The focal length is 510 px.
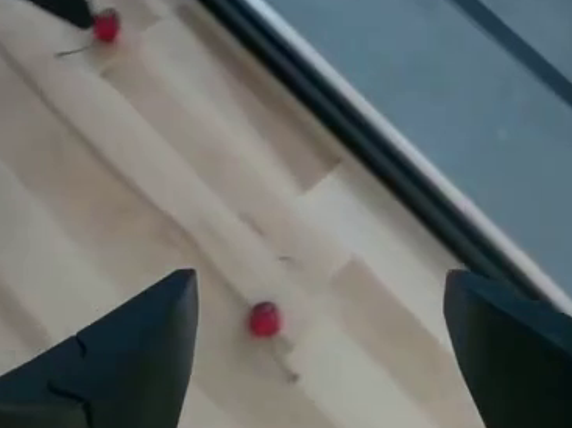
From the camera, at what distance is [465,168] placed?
1.37 meters

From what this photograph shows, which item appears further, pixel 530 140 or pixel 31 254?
pixel 530 140

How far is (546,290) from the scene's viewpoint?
0.35m

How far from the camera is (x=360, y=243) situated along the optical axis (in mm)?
351

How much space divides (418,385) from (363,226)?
110 mm

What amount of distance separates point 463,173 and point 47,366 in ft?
4.61

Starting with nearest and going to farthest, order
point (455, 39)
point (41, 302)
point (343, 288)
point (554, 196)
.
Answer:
point (41, 302) → point (343, 288) → point (554, 196) → point (455, 39)

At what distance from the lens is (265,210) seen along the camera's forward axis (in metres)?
0.35

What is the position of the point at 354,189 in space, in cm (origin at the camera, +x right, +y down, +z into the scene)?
(4.9, -1.8, 36.3)

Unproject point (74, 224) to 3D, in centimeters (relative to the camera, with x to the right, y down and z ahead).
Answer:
(-13.5, 0.7, 32.2)

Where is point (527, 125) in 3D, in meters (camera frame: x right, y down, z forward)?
(0.703, -0.259, 1.459)

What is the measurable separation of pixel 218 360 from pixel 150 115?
6.79 inches

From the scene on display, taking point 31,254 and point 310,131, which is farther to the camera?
point 310,131

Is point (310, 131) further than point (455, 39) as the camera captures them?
No

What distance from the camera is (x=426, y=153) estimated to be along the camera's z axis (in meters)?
1.36

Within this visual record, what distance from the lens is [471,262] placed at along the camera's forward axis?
353 millimetres

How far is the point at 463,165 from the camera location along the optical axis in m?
1.37

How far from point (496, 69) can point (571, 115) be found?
26.4cm

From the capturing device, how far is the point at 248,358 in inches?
12.41

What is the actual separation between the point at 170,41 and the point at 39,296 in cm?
20.2

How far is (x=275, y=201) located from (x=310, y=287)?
0.208 feet

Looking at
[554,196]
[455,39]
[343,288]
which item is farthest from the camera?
[455,39]

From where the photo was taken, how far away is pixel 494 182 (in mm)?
1374
